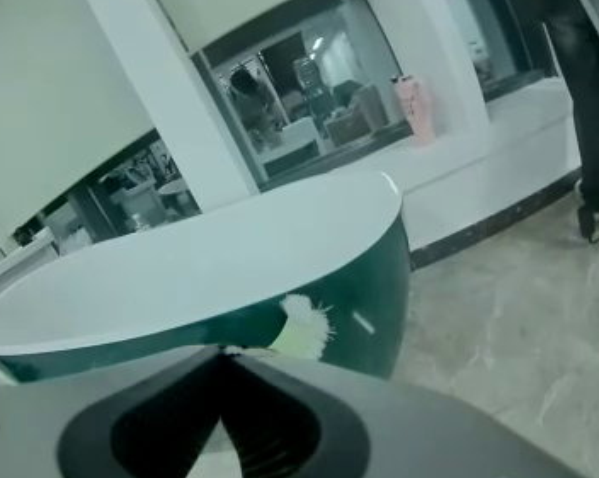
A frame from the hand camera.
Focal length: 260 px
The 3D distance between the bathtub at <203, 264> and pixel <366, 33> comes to 120 centimetres.
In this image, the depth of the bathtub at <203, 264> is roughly 90 centimetres.
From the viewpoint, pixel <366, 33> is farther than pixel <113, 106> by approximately 15 centimetres.
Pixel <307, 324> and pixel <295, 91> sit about 106 centimetres from each other.
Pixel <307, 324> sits 33 centimetres from the camera.
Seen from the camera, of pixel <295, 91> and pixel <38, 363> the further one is pixel <295, 91>.
